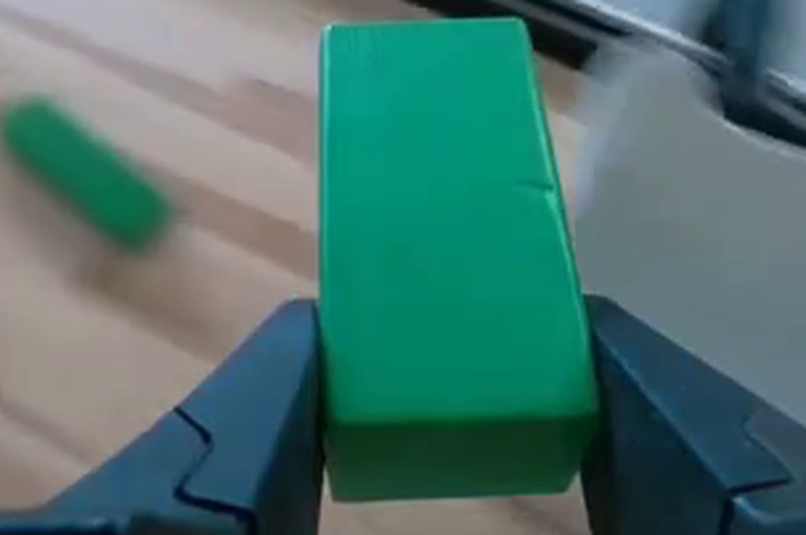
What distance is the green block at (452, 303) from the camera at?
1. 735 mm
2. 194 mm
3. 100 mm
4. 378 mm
3. 100 mm
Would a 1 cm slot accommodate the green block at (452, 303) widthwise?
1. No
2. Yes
1. No
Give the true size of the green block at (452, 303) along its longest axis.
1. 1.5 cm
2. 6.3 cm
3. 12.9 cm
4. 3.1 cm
2. 6.3 cm
